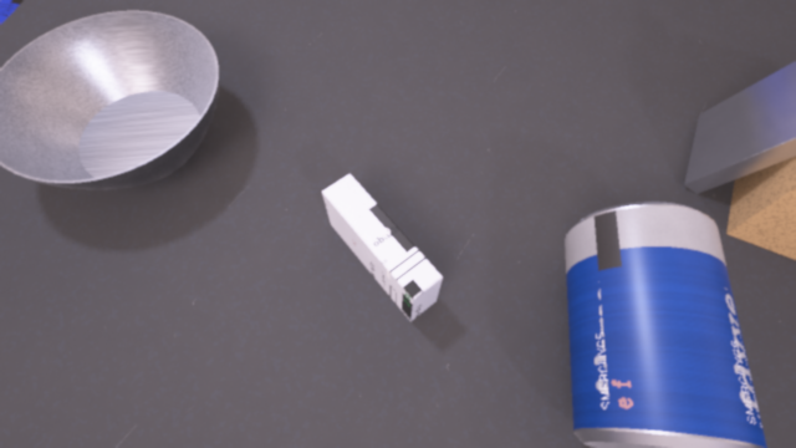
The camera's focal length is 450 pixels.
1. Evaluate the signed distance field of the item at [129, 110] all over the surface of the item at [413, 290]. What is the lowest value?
8.6cm
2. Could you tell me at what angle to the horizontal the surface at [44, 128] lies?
56°
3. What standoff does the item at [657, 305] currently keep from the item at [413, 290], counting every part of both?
6.7cm
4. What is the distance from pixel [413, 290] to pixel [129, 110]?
25.8cm
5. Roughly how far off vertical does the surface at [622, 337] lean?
47°
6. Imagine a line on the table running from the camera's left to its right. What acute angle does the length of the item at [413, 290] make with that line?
51°
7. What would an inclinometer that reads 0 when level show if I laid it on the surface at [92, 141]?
0°
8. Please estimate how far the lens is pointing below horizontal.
63°
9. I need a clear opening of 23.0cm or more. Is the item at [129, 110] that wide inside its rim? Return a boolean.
false
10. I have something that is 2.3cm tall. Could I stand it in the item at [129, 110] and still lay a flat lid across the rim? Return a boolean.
true
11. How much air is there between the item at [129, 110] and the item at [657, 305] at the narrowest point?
22.2cm
